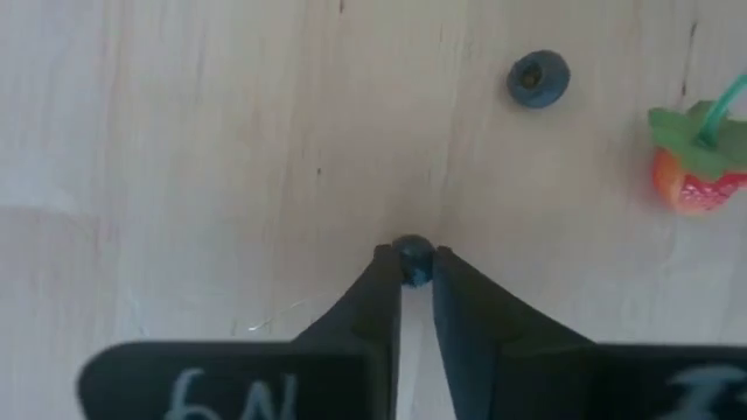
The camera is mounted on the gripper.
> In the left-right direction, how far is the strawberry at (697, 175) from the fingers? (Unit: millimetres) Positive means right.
+68
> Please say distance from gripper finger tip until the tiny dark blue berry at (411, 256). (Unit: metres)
0.007
